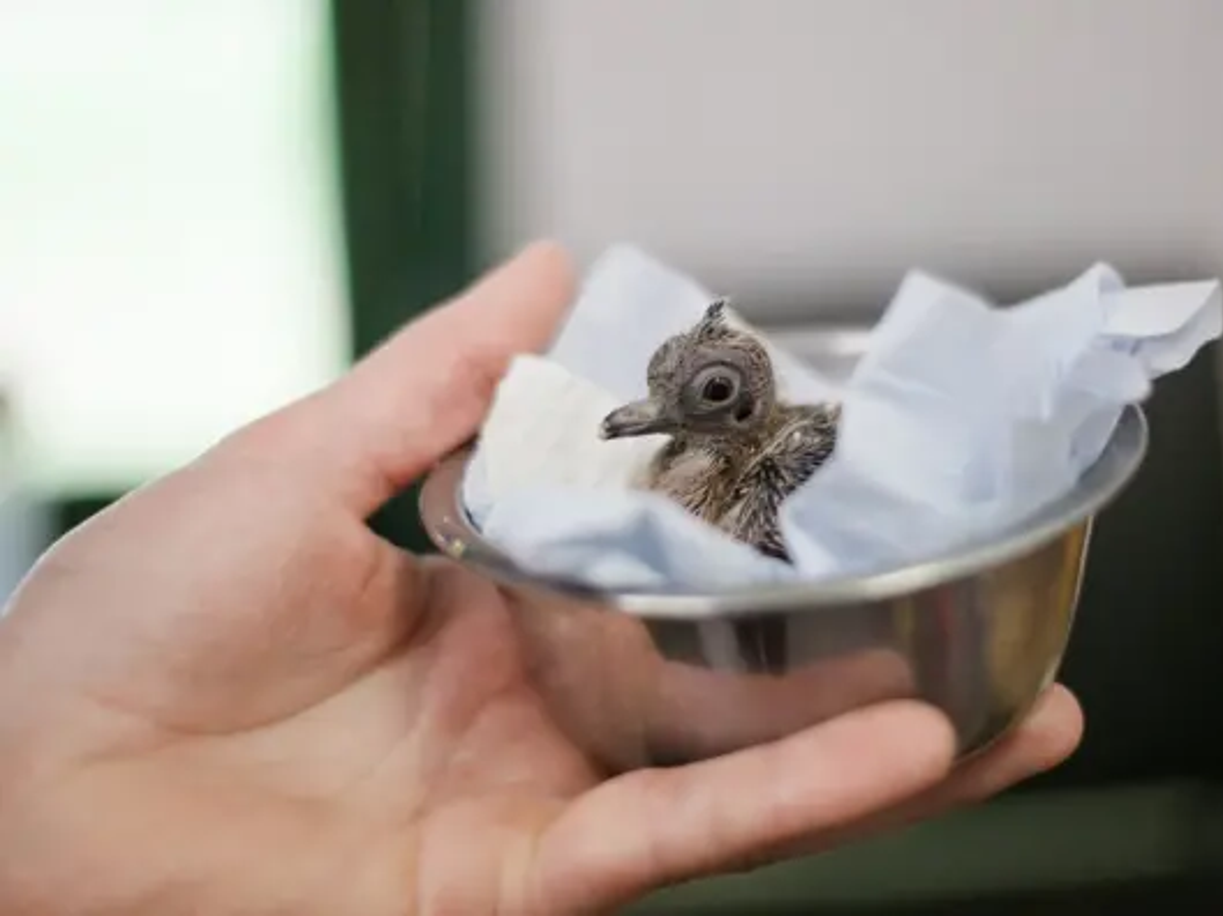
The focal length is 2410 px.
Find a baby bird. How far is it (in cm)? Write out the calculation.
Position in the image: (727, 431)
Edges: (669, 338), (789, 560)
Size in the image = sqrt((789 - 669)**2 + (560 - 338)**2) = 252 px
Real size ~ 4.5 cm
Distance from the camera = focal length * real size / size in the image = 2410 * 4.5 / 252 = 43.0 cm
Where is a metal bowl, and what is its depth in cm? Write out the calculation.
Position in the image: (803, 630)
Edges: (525, 658), (1073, 595)
Size in the image = sqrt((1073 - 525)**2 + (658 - 595)**2) = 552 px
Real size ~ 8.8 cm
Distance from the camera = focal length * real size / size in the image = 2410 * 8.8 / 552 = 38.4 cm
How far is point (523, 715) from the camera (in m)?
0.464
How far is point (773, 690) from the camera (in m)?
0.383
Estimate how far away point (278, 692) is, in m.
0.459
